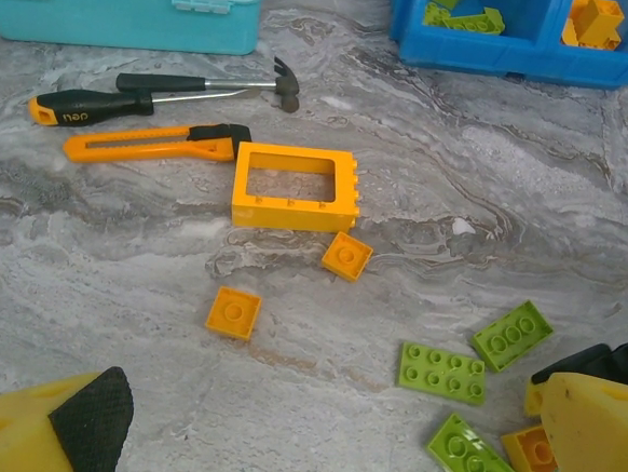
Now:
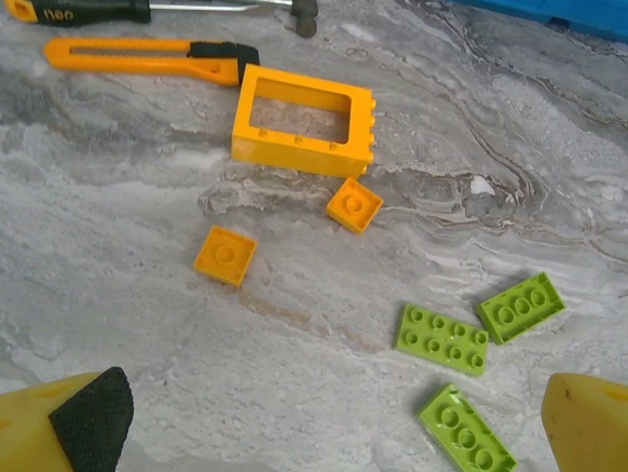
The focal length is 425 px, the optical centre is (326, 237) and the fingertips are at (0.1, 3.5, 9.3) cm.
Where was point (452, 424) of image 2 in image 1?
[459, 454]
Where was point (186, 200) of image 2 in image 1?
[194, 266]
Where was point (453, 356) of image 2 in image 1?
[453, 388]
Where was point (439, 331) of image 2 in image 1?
[437, 364]
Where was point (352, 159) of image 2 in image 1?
[341, 214]
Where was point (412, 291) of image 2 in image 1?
[409, 329]
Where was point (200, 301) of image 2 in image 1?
[213, 358]
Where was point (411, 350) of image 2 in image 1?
[413, 385]
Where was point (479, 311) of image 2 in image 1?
[473, 343]
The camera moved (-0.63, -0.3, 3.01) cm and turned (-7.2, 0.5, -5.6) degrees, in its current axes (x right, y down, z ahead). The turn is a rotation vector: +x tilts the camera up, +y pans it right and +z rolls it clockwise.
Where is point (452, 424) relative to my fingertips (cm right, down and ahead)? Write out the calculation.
Same point in image 1: (459, 454)
Lens distortion: small
Without the rotation = (459, 454) rotated by (7.2, -0.5, 5.6) degrees = (430, 401)
Shift in y = 401 - 424 = -23 px
Pixels from centre = 401 - 237 = 164 px
Depth = (focal length * move down - pixels from centre * move ahead) / shift = (425 * (-0.3) - 164 * 3.01) / (-23) = (-127.5 - 493.64) / (-23) = -621.14 / (-23) = 27.0 cm
Right of the camera = (x - centre x) * depth / focal length = (452 - 326) * 27.0 / 425 = 8.0 cm
Down from the camera = (y - centre y) * depth / focal length = (424 - 237) * 27.0 / 425 = 11.9 cm
Offset = (right, down, depth) - fingertips = (8.0, 11.9, 27.0) - (0.1, 3.5, 9.3) = (7.9, 8.4, 17.7) cm
Between the fingers? no
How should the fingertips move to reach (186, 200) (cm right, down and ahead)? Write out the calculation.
Same point in image 1: (194, 266)
Lens distortion: small
Without the rotation = (194, 266) rotated by (7.2, -0.5, 5.6) degrees = (190, 199)
Shift in x = 190 - 186 = 4 px, too small to triangulate
Depth by eye ~ 29.6 cm
Right of the camera = (x - centre x) * depth / focal length = (186 - 326) * 29.6 / 425 = -9.8 cm
Down from the camera = (y - centre y) * depth / focal length = (200 - 237) * 29.6 / 425 = -2.6 cm
Offset = (right, down, depth) - fingertips = (-9.8, -2.6, 29.6) - (0.1, 3.5, 9.3) = (-9.9, -6.1, 20.3) cm
Between the fingers? no
